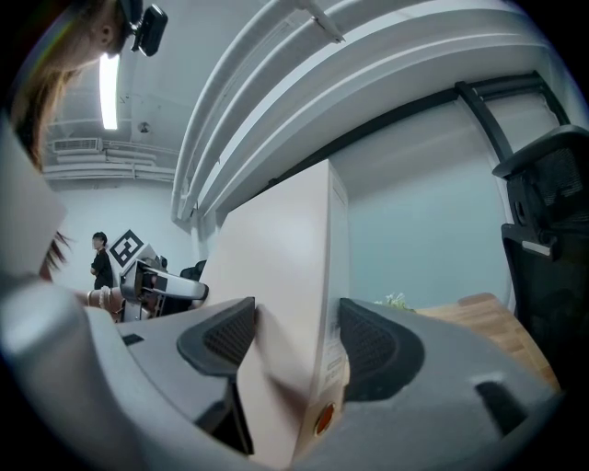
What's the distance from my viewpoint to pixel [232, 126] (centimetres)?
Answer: Depth: 77.5cm.
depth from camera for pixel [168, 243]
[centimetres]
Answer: The camera is 192.1cm from pixel [168, 243].
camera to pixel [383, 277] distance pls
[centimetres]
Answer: Its depth is about 78.9cm.
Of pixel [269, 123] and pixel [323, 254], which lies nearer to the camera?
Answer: Pixel [323, 254] is closer to the camera.
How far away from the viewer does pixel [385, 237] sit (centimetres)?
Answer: Looks like 77.9cm.
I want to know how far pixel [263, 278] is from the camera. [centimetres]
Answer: Somewhere near 10.3cm.
